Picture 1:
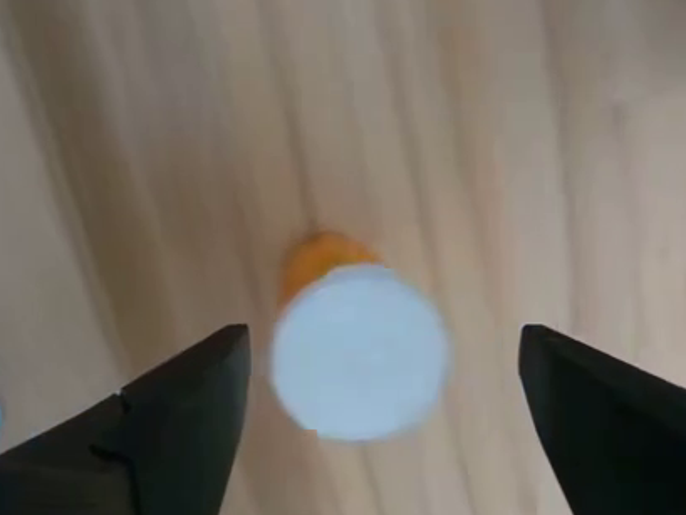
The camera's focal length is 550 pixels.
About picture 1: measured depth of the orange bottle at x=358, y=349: 13.7 centimetres
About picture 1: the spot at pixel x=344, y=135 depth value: 18.9 centimetres
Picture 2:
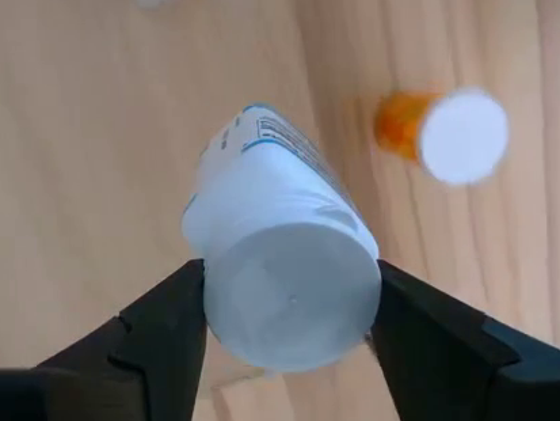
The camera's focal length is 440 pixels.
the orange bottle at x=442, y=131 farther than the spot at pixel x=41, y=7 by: 3.1 centimetres
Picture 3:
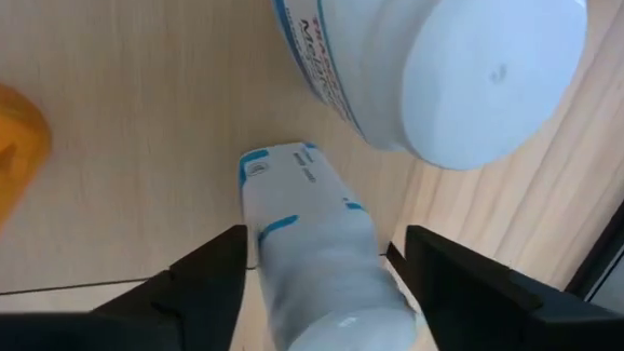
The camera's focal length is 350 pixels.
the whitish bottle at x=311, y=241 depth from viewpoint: 9.6 centimetres
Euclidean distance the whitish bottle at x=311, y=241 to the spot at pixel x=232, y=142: 6.5 centimetres
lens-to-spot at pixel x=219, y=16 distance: 12.0 centimetres
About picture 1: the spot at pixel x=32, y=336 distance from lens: 14.4 centimetres
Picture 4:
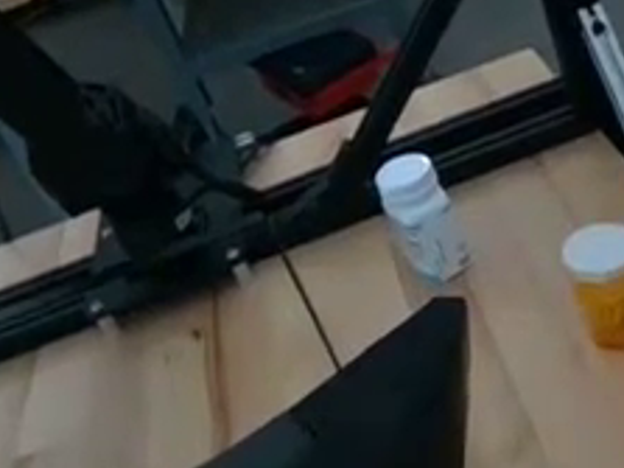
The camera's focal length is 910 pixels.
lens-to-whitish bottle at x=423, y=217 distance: 60.4 centimetres
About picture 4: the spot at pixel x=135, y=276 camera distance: 75.2 centimetres
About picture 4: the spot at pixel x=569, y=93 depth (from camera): 72.3 centimetres
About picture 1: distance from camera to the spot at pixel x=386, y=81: 18.7 centimetres
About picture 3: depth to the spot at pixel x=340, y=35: 7.3 centimetres
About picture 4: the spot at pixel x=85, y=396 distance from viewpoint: 70.5 centimetres
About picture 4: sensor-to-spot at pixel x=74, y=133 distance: 65.2 centimetres
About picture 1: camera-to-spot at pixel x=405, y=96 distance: 18.9 centimetres
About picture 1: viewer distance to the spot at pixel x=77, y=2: 16.6 centimetres
